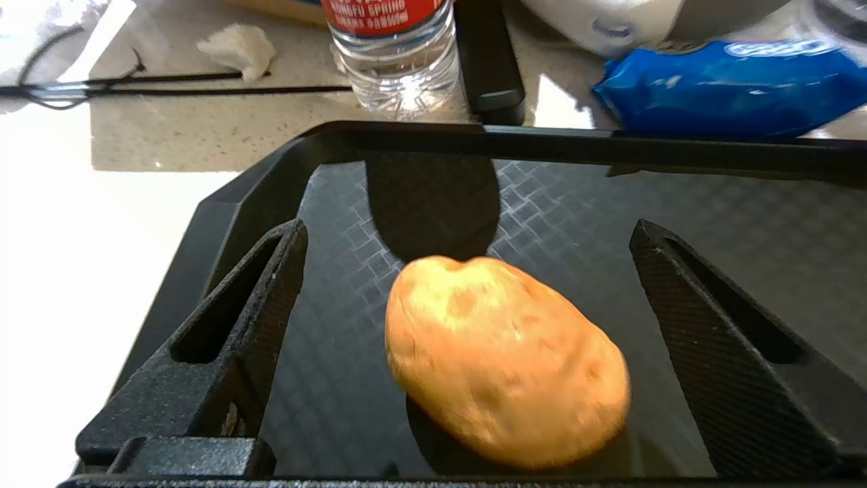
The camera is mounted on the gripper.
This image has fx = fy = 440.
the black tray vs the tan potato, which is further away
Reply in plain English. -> The black tray is more distant.
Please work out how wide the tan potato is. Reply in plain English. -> Just about 2.4 inches.
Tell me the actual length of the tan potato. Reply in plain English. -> Around 3.6 inches, longest side.
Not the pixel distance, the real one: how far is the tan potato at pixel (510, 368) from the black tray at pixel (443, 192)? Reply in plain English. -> roughly 5.0 inches
